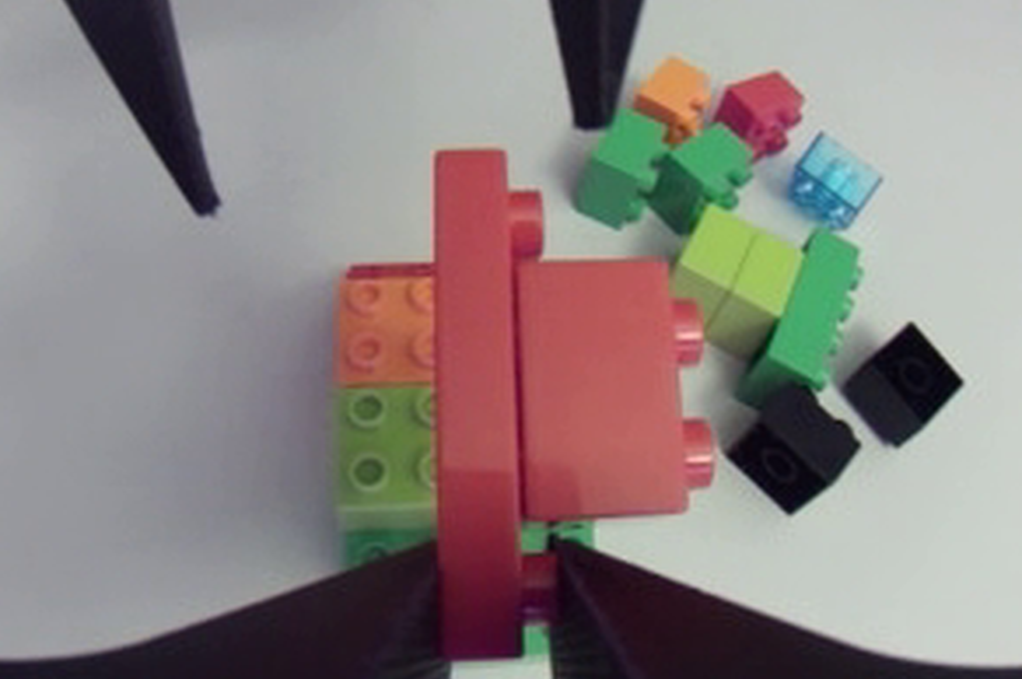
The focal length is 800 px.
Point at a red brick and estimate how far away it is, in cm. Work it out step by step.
Position in the image: (603, 390)
Edge pixels: (607, 261), (615, 517)
Apparent span = √((615 − 607)² + (517 − 261)²) = 256 px
True span ≈ 3.8 cm
Distance = focal length × true span ÷ apparent span = 800 × 3.8 ÷ 256 = 11.9 cm
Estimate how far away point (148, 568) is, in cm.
21.4
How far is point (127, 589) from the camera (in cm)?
21.0
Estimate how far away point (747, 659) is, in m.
0.064
